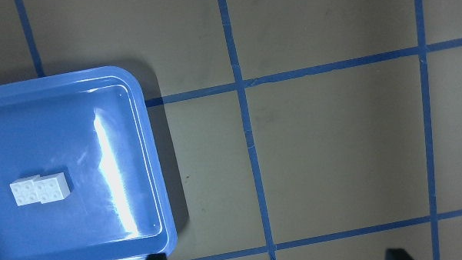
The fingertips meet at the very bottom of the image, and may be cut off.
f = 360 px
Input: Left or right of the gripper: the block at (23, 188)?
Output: Easy: left.
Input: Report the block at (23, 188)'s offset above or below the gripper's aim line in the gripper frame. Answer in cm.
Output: It's 5.2 cm down.
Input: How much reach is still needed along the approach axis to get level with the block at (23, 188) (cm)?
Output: Close to 30.2 cm.
